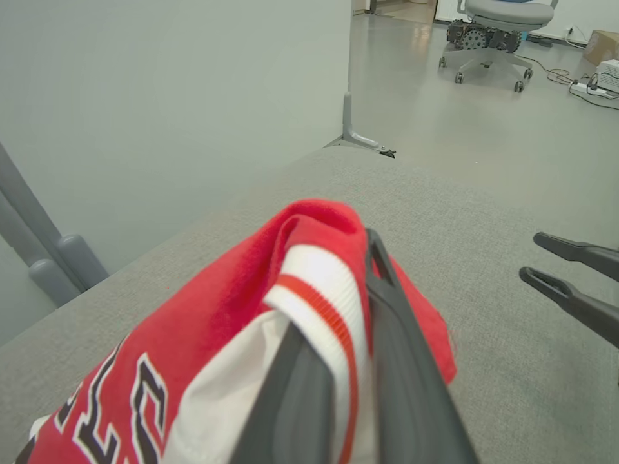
Camera-to-wheeled office chair at column 492, row 20 range? Use a full sentence. The z-distance from the camera to the wheeled office chair at column 492, row 20 is 144 cm.
The spot at pixel column 529, row 138: more than 180 cm from the lens or not? no
I'm trying to tell which is farther from the camera, the spot at pixel column 74, row 359 or the spot at pixel column 508, row 17. Use a full sentence. In this photo, of the spot at pixel column 74, row 359 and the spot at pixel column 508, row 17, the more distant one is the spot at pixel column 508, row 17.
